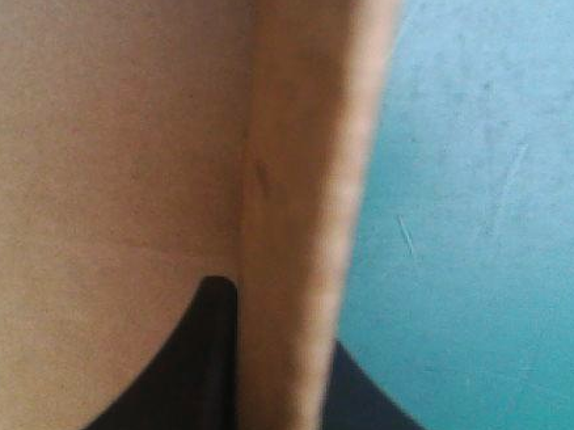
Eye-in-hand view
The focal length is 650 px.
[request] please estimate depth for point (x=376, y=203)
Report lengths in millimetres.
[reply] 167 mm
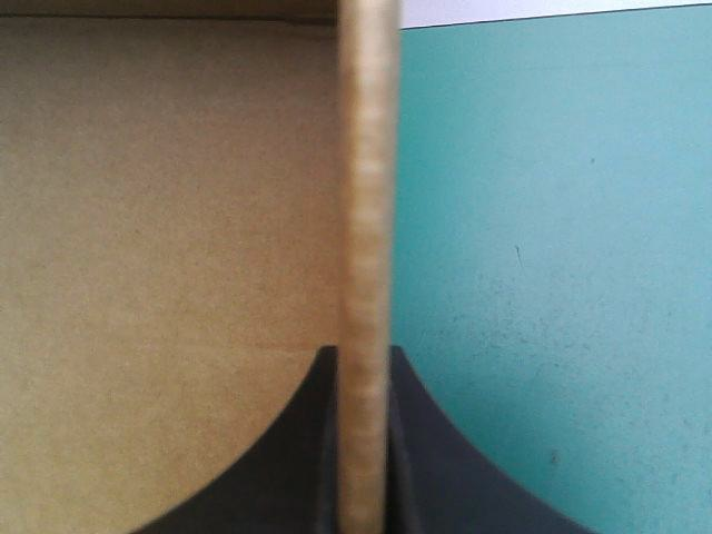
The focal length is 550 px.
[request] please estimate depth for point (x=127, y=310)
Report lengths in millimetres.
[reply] 149 mm
